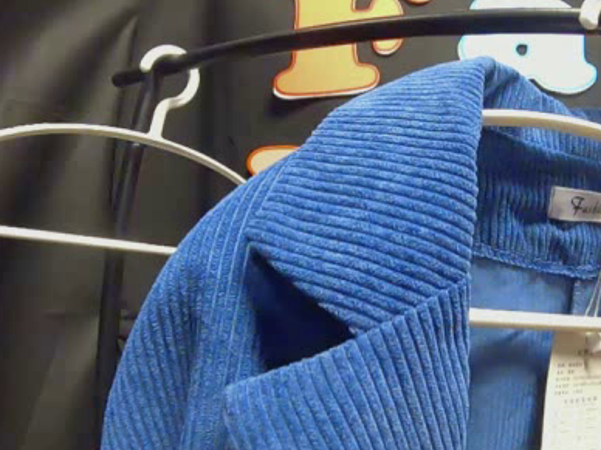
[request] Tell which is farther away: the white paper tag at 580,412 or pixel 42,40.
A. pixel 42,40
B. the white paper tag at 580,412
[reply] A
[request] Tell me if pixel 84,70 is farther away than pixel 600,286.
A. Yes
B. No
[reply] A
[request] Give me the range from the camera to pixel 299,87.
A. 48.1cm
B. 126.9cm
C. 78.1cm
D. 206.1cm
[reply] C
[request] what is distance of pixel 146,197 to the camera
A. 18.7cm
B. 86.9cm
C. 40.3cm
D. 187.3cm
[reply] B
[request] Range to pixel 59,96?
A. 54.3cm
B. 38.8cm
C. 76.1cm
[reply] C
